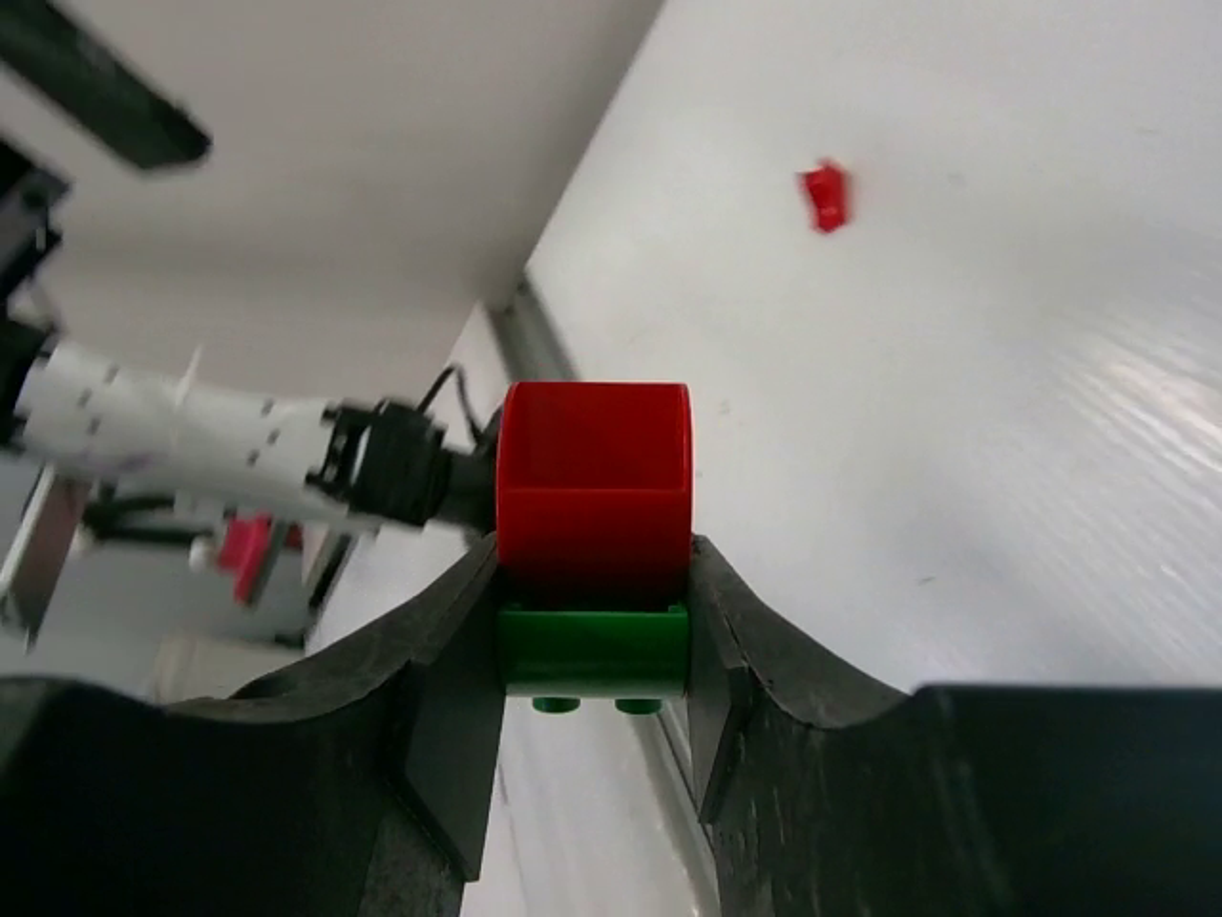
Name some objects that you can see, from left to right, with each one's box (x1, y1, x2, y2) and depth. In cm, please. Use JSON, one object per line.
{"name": "small red object", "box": [216, 514, 302, 606], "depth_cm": 148.1}
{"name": "small red object", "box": [496, 382, 693, 608], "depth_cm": 12.6}
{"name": "small red object", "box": [802, 159, 850, 233], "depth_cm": 38.5}

